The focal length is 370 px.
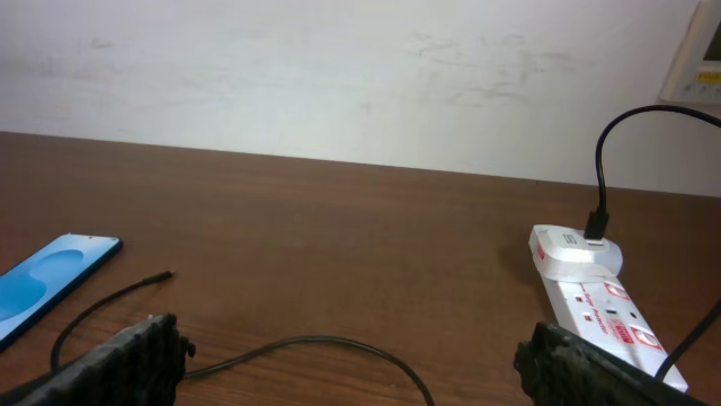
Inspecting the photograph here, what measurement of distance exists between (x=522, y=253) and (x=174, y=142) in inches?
24.19

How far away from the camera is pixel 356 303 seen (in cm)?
34.3

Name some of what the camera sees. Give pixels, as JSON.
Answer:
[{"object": "cable", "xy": [304, 340]}]

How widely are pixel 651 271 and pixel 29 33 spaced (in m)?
0.985

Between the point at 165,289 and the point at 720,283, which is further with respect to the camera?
the point at 720,283

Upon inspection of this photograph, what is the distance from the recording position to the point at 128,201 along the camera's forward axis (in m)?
0.501

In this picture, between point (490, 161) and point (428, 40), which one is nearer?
point (428, 40)

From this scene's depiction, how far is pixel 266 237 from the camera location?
1.425ft

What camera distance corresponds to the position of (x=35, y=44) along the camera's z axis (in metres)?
0.629

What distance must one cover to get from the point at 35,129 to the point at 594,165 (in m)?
1.023

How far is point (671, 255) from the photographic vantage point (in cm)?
42.8

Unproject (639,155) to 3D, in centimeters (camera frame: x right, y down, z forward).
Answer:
(43.7, -7.2, 56.1)

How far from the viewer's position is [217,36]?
57.6 centimetres

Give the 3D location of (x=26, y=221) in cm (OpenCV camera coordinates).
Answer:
(-41.0, 2.5, 44.8)

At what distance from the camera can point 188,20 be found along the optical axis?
1.874 feet

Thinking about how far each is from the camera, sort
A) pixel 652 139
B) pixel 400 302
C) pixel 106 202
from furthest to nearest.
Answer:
pixel 652 139 → pixel 106 202 → pixel 400 302

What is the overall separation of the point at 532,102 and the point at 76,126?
2.684ft

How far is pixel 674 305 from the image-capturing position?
0.355m
